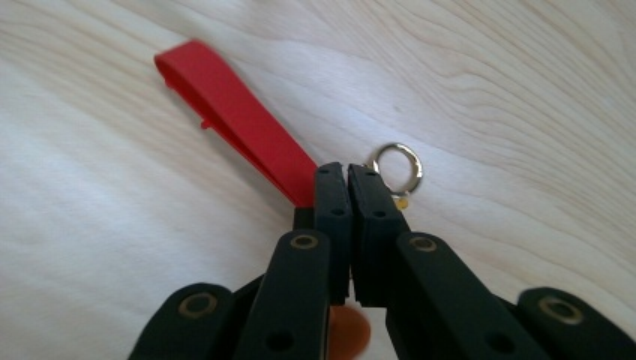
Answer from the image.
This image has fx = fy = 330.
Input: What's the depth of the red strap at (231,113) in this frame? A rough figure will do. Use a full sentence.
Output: The red strap at (231,113) is at a depth of 103 mm.
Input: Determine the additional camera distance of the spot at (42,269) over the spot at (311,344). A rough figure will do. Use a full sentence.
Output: The extra depth of the spot at (42,269) over the spot at (311,344) is 72 mm.
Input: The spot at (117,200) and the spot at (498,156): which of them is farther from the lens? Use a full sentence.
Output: As for the spot at (117,200) and the spot at (498,156), the farther away is the spot at (498,156).
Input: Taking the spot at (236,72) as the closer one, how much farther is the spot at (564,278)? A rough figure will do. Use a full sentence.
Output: The spot at (564,278) is farther from the camera than the spot at (236,72) by 27 mm.
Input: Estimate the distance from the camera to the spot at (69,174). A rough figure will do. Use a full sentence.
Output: Seen from the camera, the spot at (69,174) lies at a depth of 120 mm.
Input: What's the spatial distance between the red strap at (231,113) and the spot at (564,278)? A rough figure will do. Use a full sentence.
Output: A string stretched from the red strap at (231,113) to the spot at (564,278) would measure 172 mm.
